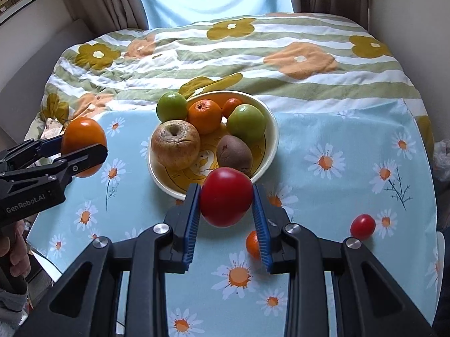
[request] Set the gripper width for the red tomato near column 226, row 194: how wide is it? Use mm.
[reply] Approximately 30 millimeters
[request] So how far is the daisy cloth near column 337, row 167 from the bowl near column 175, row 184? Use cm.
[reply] Approximately 23.7 centimeters
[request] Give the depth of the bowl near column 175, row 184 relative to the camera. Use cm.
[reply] Approximately 28.9 centimeters
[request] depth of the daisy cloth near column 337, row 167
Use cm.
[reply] Approximately 25.8 centimeters
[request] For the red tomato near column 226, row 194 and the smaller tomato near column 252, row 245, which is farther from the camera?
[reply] The smaller tomato
